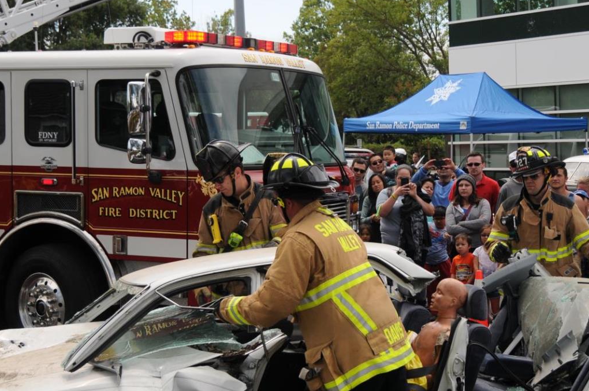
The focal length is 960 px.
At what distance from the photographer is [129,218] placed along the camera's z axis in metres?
8.44

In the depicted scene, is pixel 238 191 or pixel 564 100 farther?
pixel 564 100

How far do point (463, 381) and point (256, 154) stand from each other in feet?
12.1

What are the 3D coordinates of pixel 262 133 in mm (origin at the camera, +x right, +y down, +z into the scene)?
(-272, -540, 8408)

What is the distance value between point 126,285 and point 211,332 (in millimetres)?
777

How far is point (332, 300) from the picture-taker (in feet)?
15.0

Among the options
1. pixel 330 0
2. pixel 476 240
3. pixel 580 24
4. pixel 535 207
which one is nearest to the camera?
pixel 535 207

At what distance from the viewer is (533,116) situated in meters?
15.2

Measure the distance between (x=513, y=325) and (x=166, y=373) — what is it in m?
2.24

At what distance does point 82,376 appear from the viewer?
4.78m

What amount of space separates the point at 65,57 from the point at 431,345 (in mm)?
5033

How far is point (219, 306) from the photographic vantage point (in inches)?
180

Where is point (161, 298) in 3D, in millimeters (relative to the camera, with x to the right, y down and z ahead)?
(-679, 531, 5054)

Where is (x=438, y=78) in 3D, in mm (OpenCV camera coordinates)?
(2528, -2062, 16739)

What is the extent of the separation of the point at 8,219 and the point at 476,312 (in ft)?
16.7

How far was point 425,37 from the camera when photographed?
42229 mm

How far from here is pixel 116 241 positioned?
27.9 feet

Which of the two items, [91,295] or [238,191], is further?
[91,295]

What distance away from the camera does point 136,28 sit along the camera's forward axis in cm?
889

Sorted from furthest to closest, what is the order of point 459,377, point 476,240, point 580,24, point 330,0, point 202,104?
point 330,0, point 580,24, point 476,240, point 202,104, point 459,377

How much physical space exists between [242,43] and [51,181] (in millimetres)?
2111

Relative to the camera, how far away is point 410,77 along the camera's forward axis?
41.8 meters

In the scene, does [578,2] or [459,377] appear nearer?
[459,377]
